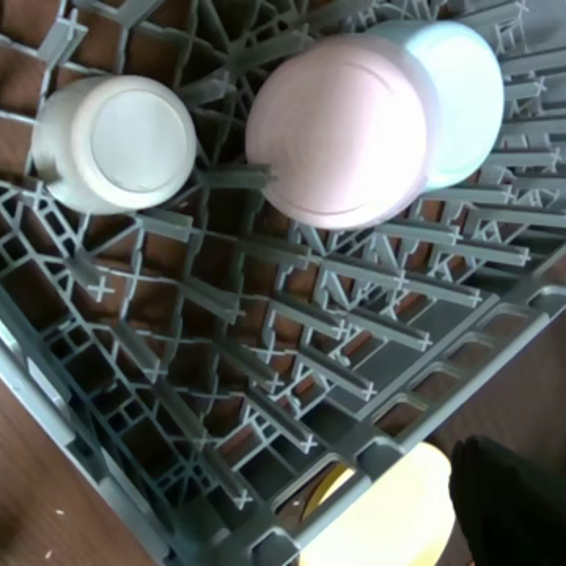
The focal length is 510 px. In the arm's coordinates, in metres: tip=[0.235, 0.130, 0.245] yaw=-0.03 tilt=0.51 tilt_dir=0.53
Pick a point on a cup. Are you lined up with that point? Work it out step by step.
Cup: pixel (112, 142)
Spot straight below the gripper: (42, 267)
Error right in the image ≈ 0.021 m
Error up in the image ≈ 0.070 m
Image right, in the arm's axes = (cos(yaw), sin(yaw)) = (cos(-0.03), sin(-0.03)) = (1.000, -0.030)
Image up, in the arm's axes = (-sin(yaw), cos(yaw)) = (0.030, 1.000)
Move = error right · image right + error up · image up = 0.021 · (1.000, -0.030) + 0.070 · (0.030, 1.000) = (0.023, 0.069) m
New position = tip + move = (0.235, 0.130) + (0.023, 0.069) = (0.258, 0.199) m
Length of the move = √(0.023² + 0.069²) = 0.073 m
Lined up (within 0.02 m)? 0.073 ≥ 0.02, so no
